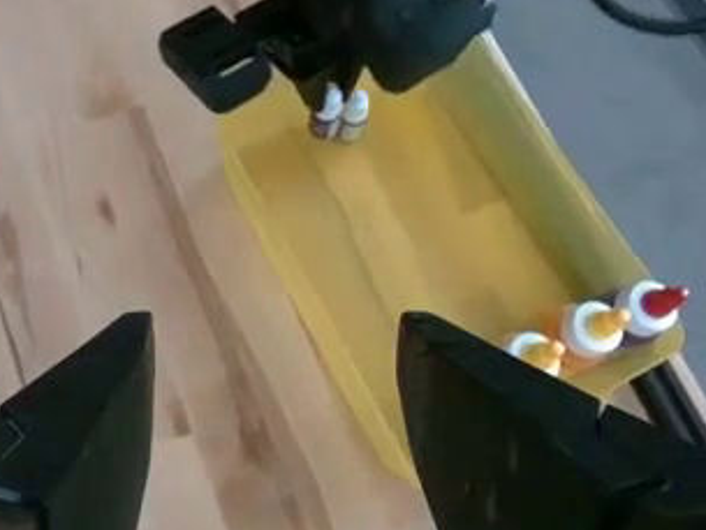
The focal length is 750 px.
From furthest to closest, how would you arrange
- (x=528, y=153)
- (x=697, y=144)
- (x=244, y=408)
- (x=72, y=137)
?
(x=697, y=144), (x=528, y=153), (x=72, y=137), (x=244, y=408)

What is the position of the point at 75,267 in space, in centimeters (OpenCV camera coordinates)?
(-17.8, 0.2, 46.3)

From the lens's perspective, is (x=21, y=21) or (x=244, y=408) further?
(x=21, y=21)

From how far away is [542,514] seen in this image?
0.080m

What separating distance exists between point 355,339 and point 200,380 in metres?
0.102

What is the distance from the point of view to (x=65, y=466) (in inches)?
2.44

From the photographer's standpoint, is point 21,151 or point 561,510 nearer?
point 561,510

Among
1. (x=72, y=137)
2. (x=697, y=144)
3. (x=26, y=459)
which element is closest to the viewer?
(x=26, y=459)

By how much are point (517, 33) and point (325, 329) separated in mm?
1369

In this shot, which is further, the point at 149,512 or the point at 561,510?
the point at 149,512

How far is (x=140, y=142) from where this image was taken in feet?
1.640

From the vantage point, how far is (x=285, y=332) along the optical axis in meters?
0.482

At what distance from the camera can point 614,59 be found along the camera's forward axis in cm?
172.1

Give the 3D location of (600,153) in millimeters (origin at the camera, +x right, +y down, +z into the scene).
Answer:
(491, -228, 1626)

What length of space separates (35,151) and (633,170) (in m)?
1.385

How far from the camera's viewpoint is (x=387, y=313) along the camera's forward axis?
50.1 centimetres

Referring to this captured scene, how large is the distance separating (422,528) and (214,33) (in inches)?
12.02

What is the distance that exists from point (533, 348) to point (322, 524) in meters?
0.159

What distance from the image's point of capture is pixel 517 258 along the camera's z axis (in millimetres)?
534

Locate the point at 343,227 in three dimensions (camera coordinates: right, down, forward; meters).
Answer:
(-0.008, -0.025, 0.513)

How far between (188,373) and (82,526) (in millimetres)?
403

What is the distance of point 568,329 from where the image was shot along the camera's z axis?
423mm

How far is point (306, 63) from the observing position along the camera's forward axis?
1.248ft
